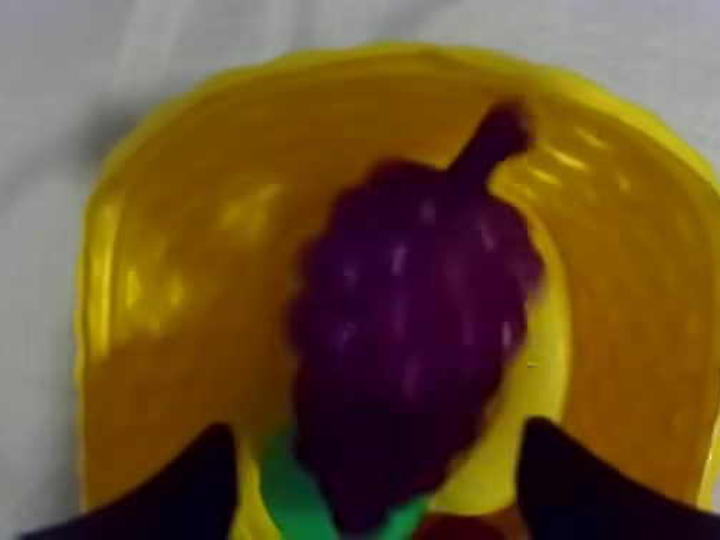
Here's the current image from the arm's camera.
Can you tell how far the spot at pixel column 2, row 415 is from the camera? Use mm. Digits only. 292
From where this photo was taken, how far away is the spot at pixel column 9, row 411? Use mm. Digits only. 291
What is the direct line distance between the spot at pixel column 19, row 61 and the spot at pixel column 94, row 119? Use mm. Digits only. 82
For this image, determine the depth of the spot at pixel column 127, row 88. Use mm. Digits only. 273
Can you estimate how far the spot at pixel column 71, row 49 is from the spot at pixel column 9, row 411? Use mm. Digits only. 225
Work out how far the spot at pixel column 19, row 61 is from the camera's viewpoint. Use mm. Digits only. 283
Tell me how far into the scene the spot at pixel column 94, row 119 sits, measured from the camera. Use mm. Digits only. 276
